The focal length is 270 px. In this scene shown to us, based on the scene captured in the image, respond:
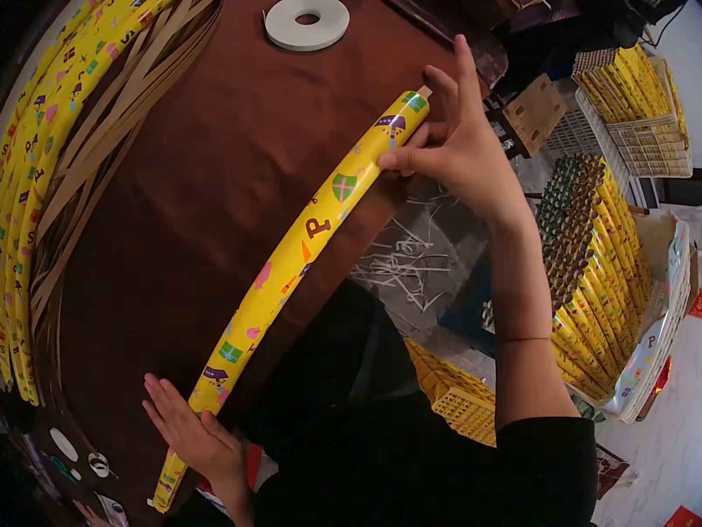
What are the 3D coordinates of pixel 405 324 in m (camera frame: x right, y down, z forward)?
(0.232, 0.262, 1.121)

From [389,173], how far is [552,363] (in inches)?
10.88

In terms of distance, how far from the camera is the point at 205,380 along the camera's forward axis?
203mm

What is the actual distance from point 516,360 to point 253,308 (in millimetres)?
288

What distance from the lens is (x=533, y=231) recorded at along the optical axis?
193 mm

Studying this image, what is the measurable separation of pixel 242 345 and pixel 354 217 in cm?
14.2

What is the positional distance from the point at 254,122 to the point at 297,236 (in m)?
0.116

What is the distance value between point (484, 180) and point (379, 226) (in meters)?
0.101

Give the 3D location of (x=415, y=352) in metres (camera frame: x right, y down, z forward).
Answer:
(0.258, 0.362, 1.029)

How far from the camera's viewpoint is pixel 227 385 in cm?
21.3

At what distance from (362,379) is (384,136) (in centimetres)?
31.3

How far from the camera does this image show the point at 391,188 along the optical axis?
227mm

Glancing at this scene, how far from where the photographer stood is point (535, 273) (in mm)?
213

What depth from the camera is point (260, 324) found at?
0.205 m

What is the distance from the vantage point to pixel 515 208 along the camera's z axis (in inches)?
6.84

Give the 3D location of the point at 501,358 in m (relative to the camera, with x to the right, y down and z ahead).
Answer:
(0.188, 0.122, 0.287)

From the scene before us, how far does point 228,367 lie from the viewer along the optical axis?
0.674ft

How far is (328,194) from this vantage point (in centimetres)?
19.8
